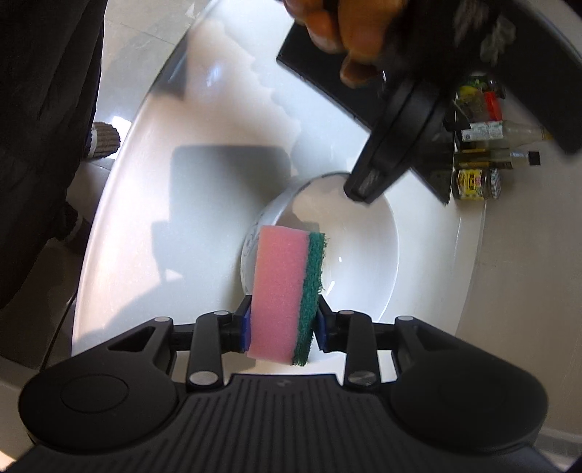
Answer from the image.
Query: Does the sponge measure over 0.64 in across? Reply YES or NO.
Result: YES.
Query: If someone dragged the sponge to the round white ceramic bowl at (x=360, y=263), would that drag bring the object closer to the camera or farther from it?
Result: Farther.
